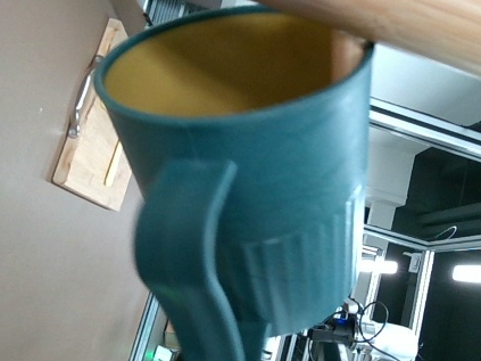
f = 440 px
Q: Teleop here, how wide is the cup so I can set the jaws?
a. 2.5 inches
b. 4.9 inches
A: a.
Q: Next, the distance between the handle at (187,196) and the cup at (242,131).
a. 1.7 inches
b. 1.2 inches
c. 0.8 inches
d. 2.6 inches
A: c.
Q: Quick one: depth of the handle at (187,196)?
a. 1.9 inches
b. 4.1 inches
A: b.
